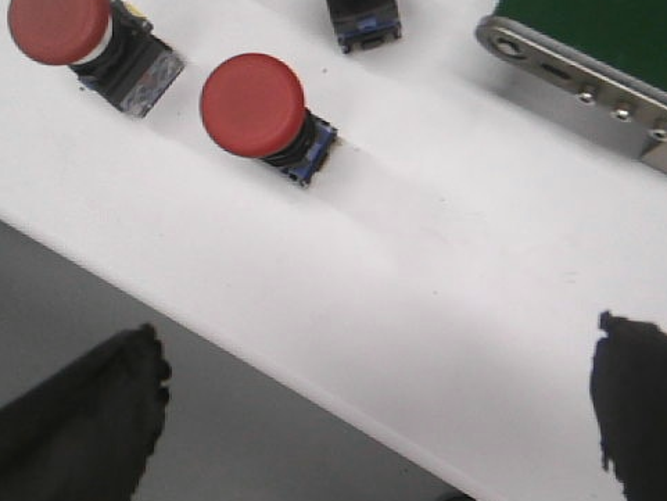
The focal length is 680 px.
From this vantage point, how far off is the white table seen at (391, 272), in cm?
It's 30.6 centimeters away.
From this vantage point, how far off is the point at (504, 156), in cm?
It's 30.2 centimeters away.
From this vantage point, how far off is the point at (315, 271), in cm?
It's 31.1 centimeters away.
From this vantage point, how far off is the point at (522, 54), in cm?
It's 24.5 centimeters away.
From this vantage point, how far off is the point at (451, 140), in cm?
It's 30.6 centimeters away.
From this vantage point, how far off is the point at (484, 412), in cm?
It's 29.5 centimeters away.
